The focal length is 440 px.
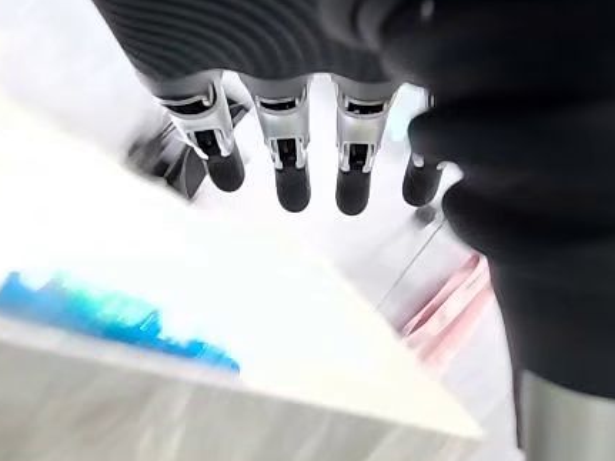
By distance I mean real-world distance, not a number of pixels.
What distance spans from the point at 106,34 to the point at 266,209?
366 mm

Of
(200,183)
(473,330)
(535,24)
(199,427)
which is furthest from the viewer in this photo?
(473,330)

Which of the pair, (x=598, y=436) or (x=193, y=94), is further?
(x=193, y=94)

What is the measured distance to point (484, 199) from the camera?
0.213 ft

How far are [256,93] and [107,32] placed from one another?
0.613 m

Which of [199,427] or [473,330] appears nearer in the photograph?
[199,427]

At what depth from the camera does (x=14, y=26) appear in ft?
1.961

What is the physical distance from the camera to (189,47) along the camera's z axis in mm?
92

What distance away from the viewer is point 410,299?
1.129 meters

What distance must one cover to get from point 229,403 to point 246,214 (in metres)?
0.478

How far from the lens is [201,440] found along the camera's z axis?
1.332ft

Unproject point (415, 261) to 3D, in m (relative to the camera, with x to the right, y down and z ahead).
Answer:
(0.266, 0.079, 1.077)

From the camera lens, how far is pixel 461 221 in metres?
0.071

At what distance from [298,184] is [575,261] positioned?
13.5 centimetres

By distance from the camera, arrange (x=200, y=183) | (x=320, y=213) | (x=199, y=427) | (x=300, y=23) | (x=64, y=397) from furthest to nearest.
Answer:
(x=320, y=213), (x=200, y=183), (x=199, y=427), (x=64, y=397), (x=300, y=23)

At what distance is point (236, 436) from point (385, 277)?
0.693m

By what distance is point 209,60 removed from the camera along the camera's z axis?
3.73 inches

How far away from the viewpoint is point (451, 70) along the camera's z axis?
0.063 metres

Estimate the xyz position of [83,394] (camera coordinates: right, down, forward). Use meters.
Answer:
(-0.169, 0.124, 0.334)

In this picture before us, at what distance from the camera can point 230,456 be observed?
433 mm

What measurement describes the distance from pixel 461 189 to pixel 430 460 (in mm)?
659

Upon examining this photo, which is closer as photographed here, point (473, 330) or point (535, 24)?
point (535, 24)

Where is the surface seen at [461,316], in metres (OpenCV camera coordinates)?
(0.409, 0.229, 1.147)
